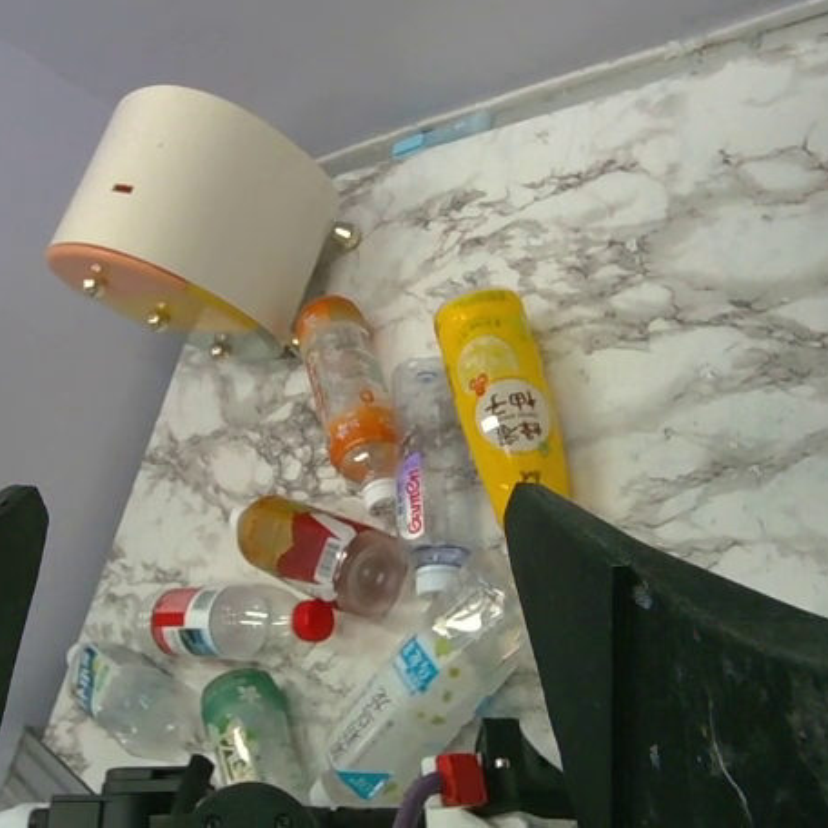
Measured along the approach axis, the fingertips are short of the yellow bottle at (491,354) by 28 centimetres.
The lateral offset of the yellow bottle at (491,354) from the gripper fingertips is 14 centimetres to the right.
